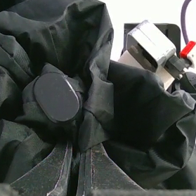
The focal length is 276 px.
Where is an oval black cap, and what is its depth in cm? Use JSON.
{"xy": [57, 98], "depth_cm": 12.4}
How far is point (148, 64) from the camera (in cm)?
25.7
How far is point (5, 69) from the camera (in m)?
0.147
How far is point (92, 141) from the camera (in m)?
0.120
